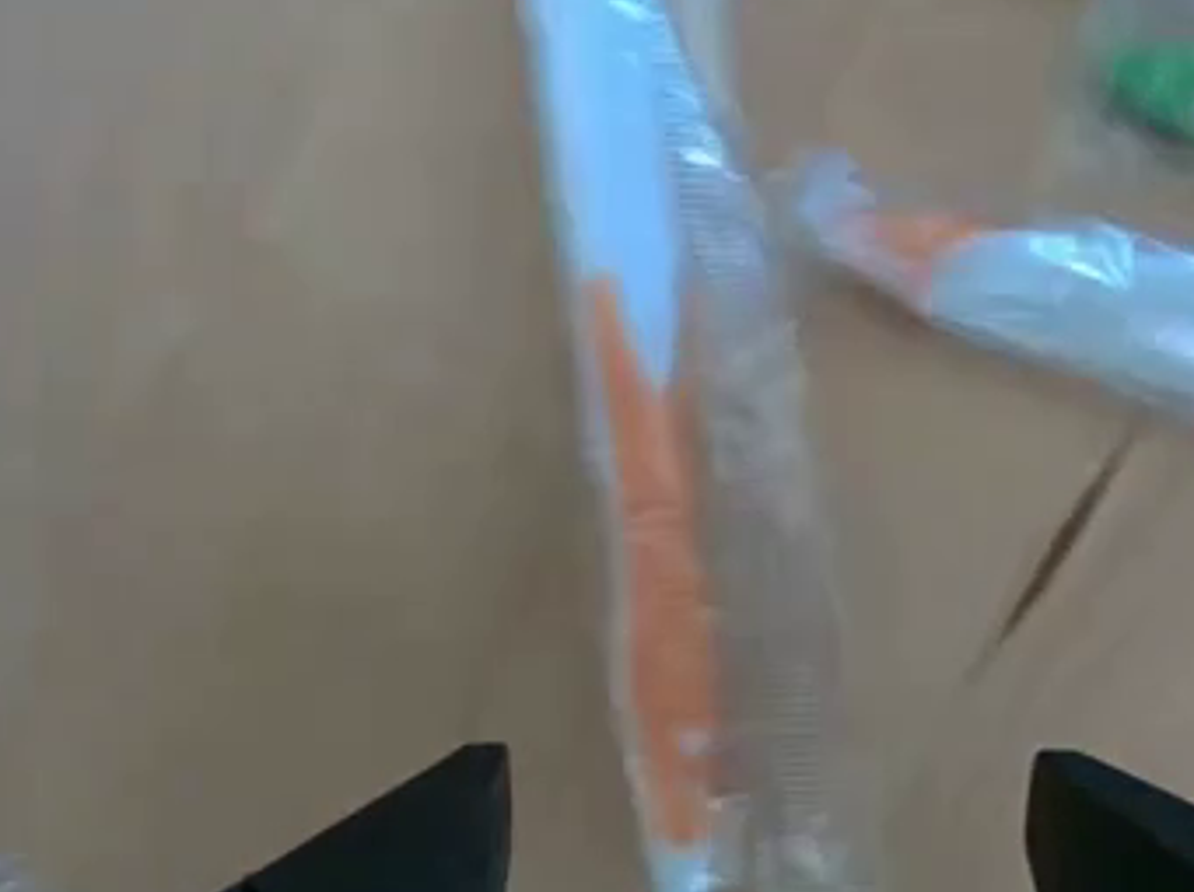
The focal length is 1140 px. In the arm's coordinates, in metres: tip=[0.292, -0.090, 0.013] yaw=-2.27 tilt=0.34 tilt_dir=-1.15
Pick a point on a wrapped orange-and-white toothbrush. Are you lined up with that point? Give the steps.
Wrapped orange-and-white toothbrush: at (670, 557)
Where the gripper would land: (724, 759)
Gap right in the image ≈ -0.007 m
Gap up in the image ≈ 0.023 m
Image right, in the arm's axes = (cos(yaw), sin(yaw)) = (cos(-2.27), sin(-2.27)) = (-0.644, -0.765)
Image up, in the arm's axes = (-sin(yaw), cos(yaw)) = (0.765, -0.644)
Move = gap right × image right + gap up × image up = -0.007 × (-0.644, -0.765) + 0.023 × (0.765, -0.644) = (0.022, -0.009) m
Goal = tip + move = (0.292, -0.090) + (0.022, -0.009) = (0.314, -0.099) m
Length of the move = √(0.022² + (-0.009)²) = 0.024 m
Lined up (within 0.02 m)? 0.024 ≥ 0.02, so no
